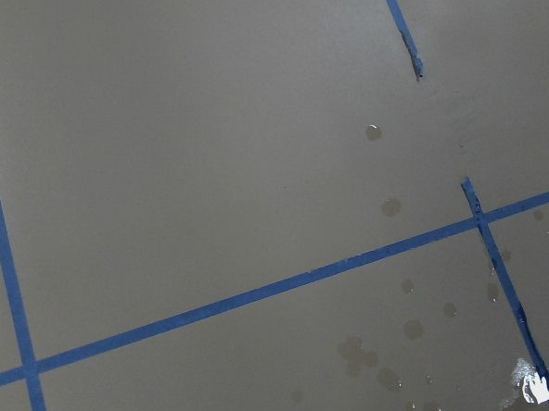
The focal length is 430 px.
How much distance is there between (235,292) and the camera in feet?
1.20

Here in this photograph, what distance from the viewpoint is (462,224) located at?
395mm

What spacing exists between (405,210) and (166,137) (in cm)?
22.6

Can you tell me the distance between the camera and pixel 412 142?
1.332 ft

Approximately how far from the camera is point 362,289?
0.38 m

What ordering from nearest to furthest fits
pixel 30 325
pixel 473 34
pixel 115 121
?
pixel 30 325 → pixel 115 121 → pixel 473 34

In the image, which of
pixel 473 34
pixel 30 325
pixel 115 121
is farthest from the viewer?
pixel 473 34

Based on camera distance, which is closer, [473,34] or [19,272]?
[19,272]

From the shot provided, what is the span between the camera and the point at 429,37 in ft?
1.41

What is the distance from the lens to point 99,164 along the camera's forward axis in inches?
14.80

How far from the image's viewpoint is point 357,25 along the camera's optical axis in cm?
42.4

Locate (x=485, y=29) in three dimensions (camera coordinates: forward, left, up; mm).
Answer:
(437, -215, 180)

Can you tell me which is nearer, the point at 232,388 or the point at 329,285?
the point at 232,388

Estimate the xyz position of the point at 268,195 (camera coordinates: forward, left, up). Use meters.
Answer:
(0.384, 0.005, 0.009)

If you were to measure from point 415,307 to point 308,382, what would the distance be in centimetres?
11.3

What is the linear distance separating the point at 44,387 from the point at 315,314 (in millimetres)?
223

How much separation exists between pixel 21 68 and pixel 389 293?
38.4cm

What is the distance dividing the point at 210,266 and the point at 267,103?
6.23 inches

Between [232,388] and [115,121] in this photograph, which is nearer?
[232,388]

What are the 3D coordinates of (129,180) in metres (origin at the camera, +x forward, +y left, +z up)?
(0.376, 0.126, 0.021)

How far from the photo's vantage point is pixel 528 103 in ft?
1.39

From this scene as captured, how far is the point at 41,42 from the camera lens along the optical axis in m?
0.39

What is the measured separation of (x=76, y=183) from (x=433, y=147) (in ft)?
1.06
